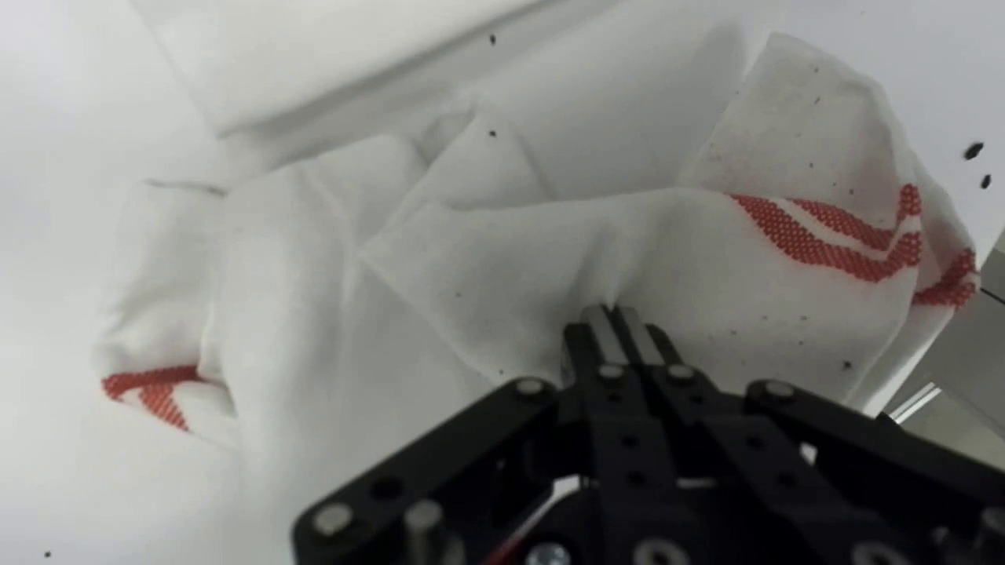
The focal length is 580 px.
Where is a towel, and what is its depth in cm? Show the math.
Pixel: (336, 297)
Opposite edges: (115, 398), (940, 187)
Size in the image = √((940 - 115)² + (398 - 187)²) = 852 px
Actual size ≈ 26.2 cm
Distance = focal length · actual size / size in the image = 580 · 26.2 / 852 = 17.8 cm
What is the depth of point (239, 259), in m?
0.170
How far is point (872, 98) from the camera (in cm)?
16.2
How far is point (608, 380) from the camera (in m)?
0.127
